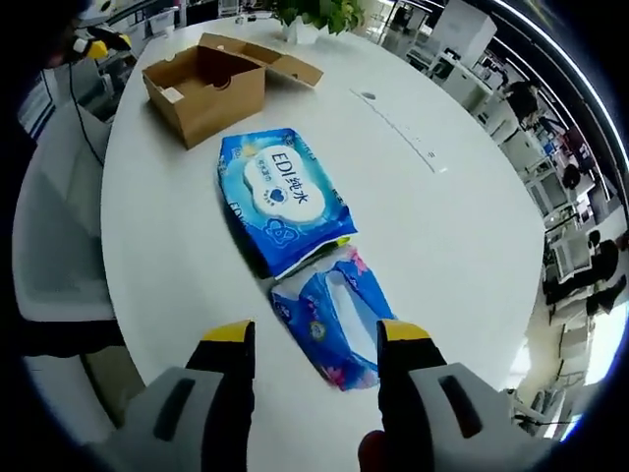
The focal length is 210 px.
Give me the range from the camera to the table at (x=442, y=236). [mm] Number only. 289
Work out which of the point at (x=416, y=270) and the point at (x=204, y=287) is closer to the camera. point at (x=204, y=287)
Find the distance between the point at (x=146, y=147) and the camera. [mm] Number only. 253
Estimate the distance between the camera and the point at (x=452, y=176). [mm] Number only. 358
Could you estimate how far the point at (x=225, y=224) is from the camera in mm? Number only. 233
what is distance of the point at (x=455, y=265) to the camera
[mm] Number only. 274
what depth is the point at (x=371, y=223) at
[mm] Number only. 270
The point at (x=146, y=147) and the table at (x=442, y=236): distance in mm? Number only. 527
